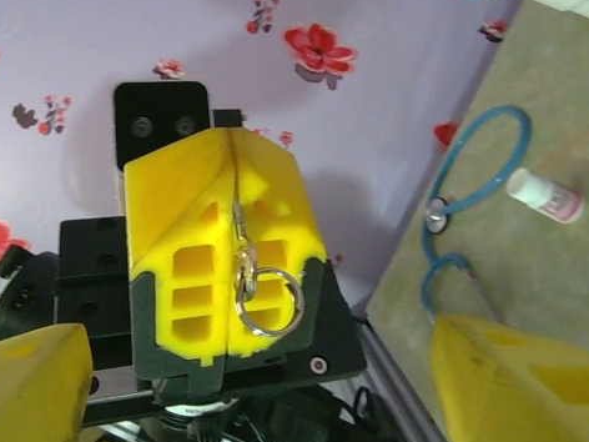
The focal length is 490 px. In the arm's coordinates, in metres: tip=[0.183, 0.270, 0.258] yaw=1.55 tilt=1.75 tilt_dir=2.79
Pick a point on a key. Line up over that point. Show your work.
Key: pixel (247, 261)
Spot straight below the gripper: right of the picture
Error right in the picture ≈ 0.008 m (measured parallel to the ground, though from here the point appears left of the landing spot)
Error up in the picture ≈ 0.019 m
Picture right, in the arm's axes = (cos(yaw), sin(yaw)) = (cos(1.55), sin(1.55)) = (0.021, 1.000)
Picture up, in the arm's axes = (-sin(yaw), cos(yaw)) = (-1.000, 0.021)
Move = error right × picture right + error up × picture up = 0.008 × (0.021, 1.000) + 0.019 × (-1.000, 0.021) = (-0.019, 0.008) m
Target = tip + move = (0.183, 0.270) + (-0.019, 0.008) = (0.164, 0.278) m
Distance to move = √((-0.019)² + 0.008²) = 0.021 m
Lined up already (within 0.02 m)? 0.021 ≥ 0.02, so no
